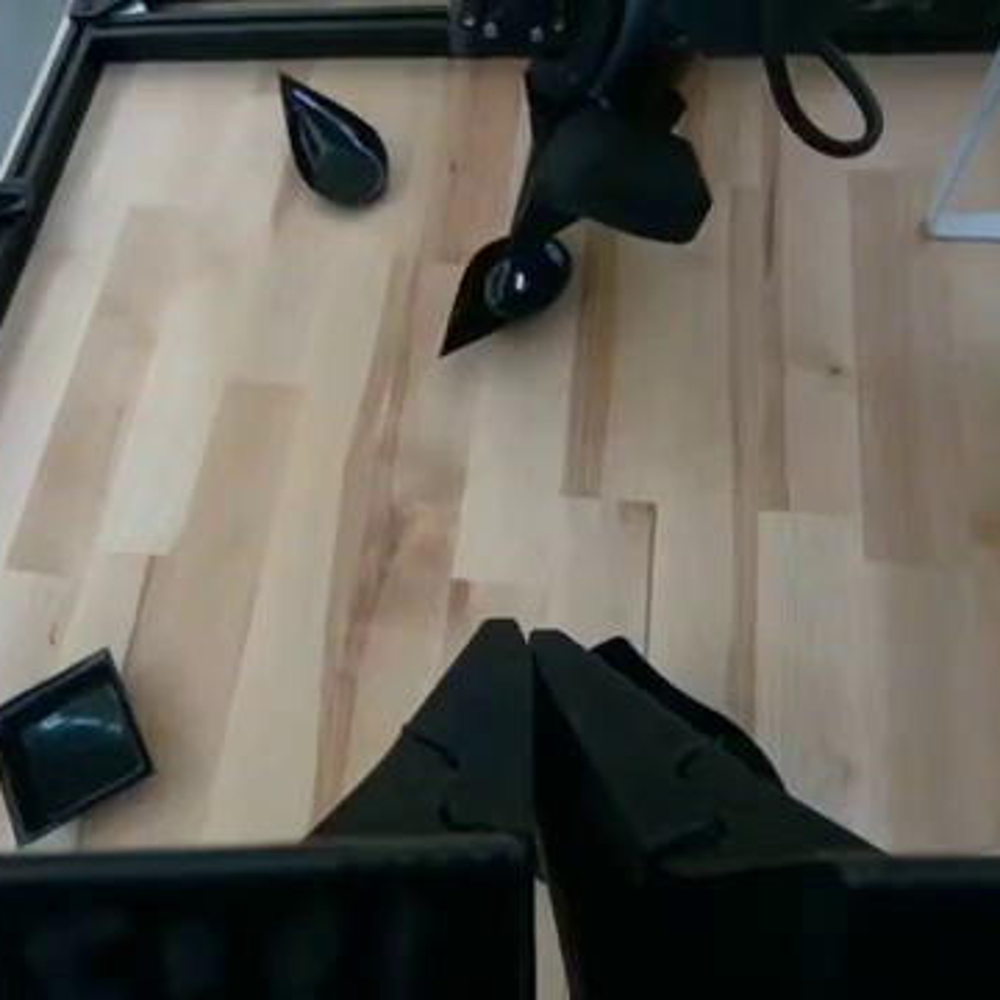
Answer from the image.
Can you tell whether the dark teardrop plate at (340, 148) is broader than 2 cm?
[1] No
[2] Yes
Answer: [2]
Tell me the distance from the viewpoint to the black square mini plate at (62, 734).
[1] 18 cm
[2] 38 cm
[3] 8 cm
[4] 84 cm
Answer: [2]
How wide do my fingers need to spread to hold the black square mini plate at (62, 734)?
[1] 6 cm
[2] 3 cm
[3] 1 cm
Answer: [1]
